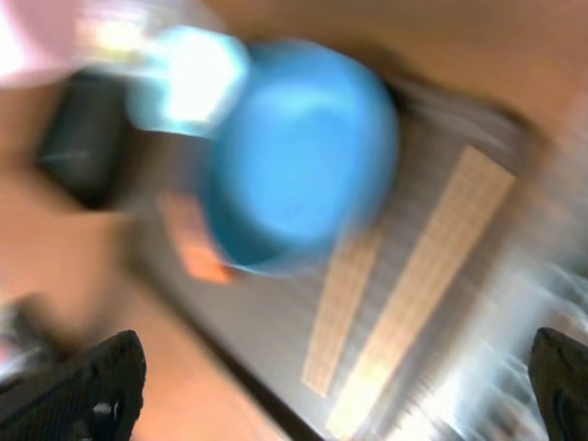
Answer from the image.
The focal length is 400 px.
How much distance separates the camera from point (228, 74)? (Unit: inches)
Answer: 17.7 in
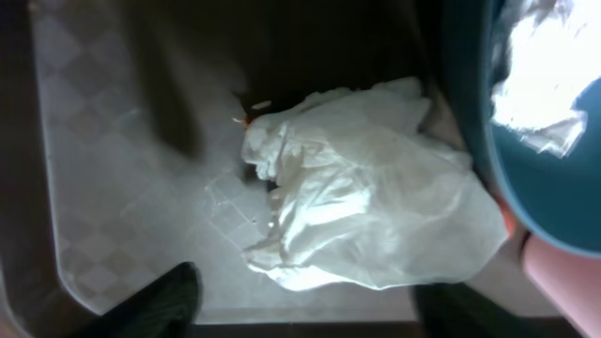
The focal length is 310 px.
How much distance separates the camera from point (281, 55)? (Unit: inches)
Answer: 4.4 in
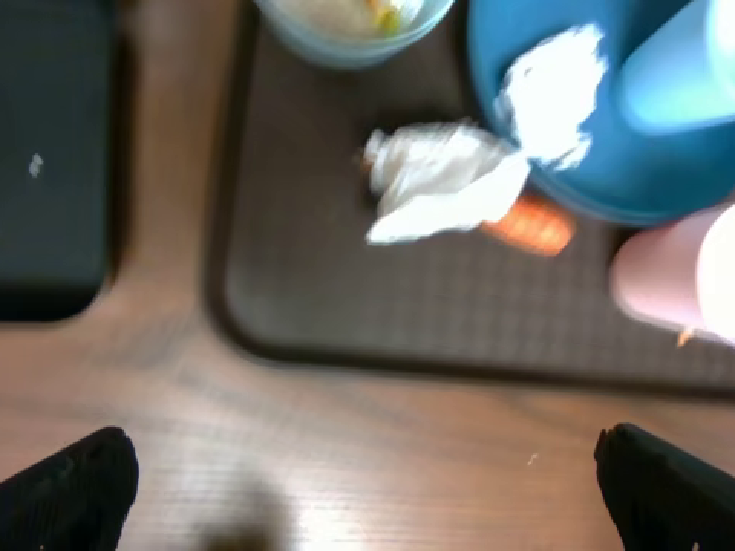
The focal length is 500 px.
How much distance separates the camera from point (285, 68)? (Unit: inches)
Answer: 11.3 in
